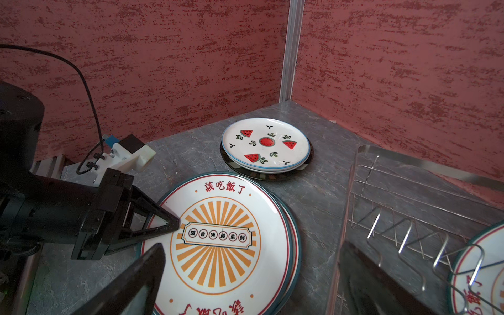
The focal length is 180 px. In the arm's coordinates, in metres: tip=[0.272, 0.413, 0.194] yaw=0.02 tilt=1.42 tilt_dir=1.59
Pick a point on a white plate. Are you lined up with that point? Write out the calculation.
White plate: pixel (266, 145)
Going straight down, the gripper lands: below the picture
Gap right in the picture ~ 0.048 m
Gap up in the picture ~ 0.311 m
Picture right, in the arm's axes = (cos(yaw), sin(yaw)) = (cos(0.02), sin(0.02)) = (1.000, 0.020)
Picture up, in the arm's axes = (-sin(yaw), cos(yaw)) = (-0.020, 1.000)
Move = gap right * picture right + gap up * picture up = 0.048 * (1.000, 0.020) + 0.311 * (-0.020, 1.000) = (0.042, 0.312) m
New position = tip + move = (0.272, 0.413) + (0.042, 0.312) = (0.314, 0.725) m
Distance to move = sqrt(0.042**2 + 0.312**2) = 0.315 m
Lined up (within 0.02 m)? 0.315 >= 0.02, so no
